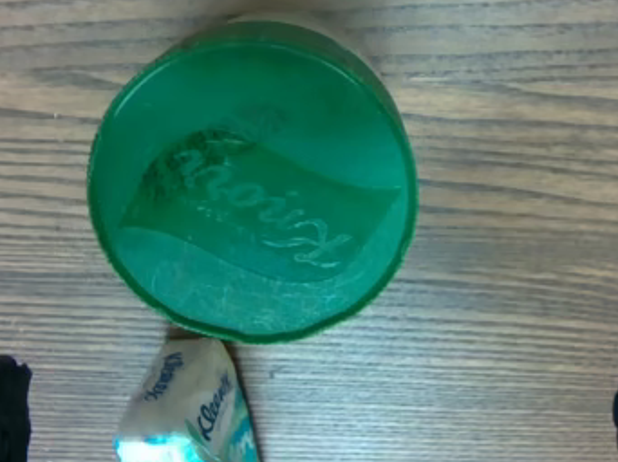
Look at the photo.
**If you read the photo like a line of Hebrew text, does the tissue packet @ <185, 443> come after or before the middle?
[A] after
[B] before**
[A]

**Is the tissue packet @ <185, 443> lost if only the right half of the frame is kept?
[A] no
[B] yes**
[B]

